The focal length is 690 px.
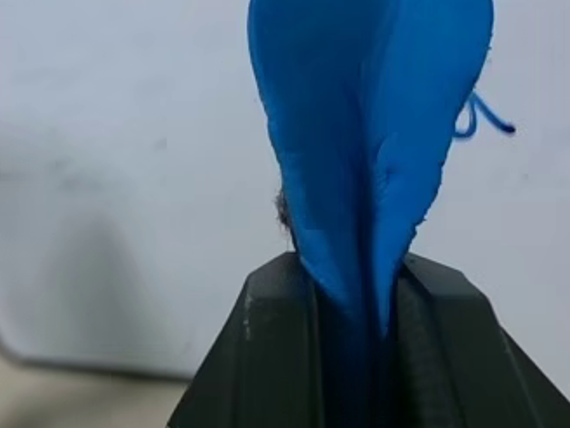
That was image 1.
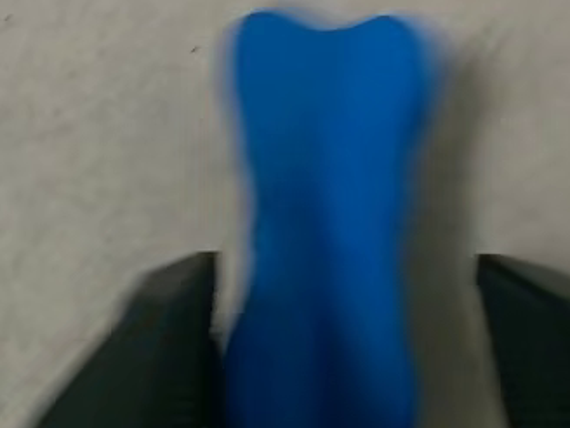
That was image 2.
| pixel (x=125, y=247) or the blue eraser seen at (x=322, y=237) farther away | pixel (x=125, y=247) |
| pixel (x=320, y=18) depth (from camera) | 141 mm |
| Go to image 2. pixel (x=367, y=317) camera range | 94 mm |
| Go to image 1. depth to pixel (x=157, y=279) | 246 mm |
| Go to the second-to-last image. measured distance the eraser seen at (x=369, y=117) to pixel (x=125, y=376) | 200 mm |
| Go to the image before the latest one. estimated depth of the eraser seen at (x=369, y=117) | 91 mm |
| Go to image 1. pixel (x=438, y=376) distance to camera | 69 mm |
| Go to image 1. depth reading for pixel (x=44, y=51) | 214 mm |
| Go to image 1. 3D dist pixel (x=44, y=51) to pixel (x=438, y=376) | 185 mm |
